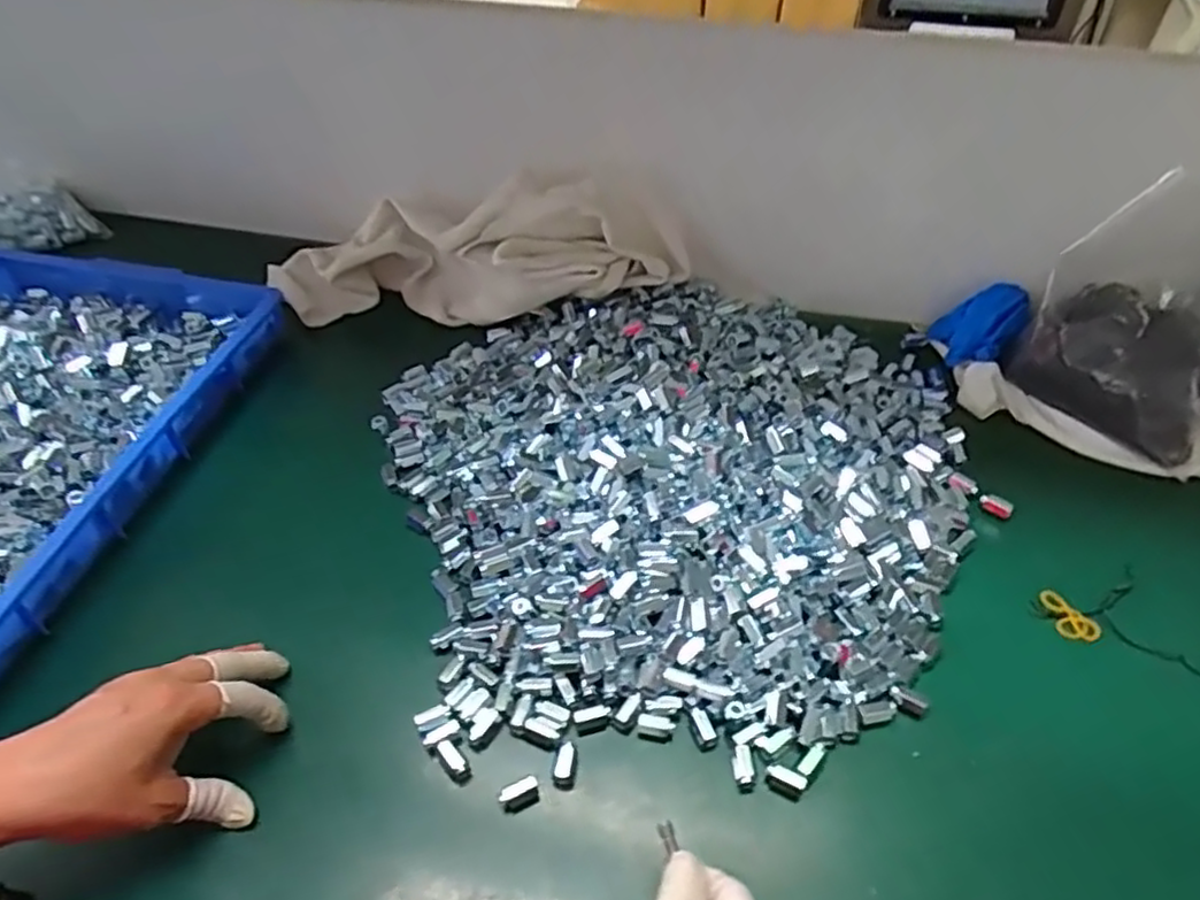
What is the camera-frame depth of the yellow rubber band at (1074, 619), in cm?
48.8
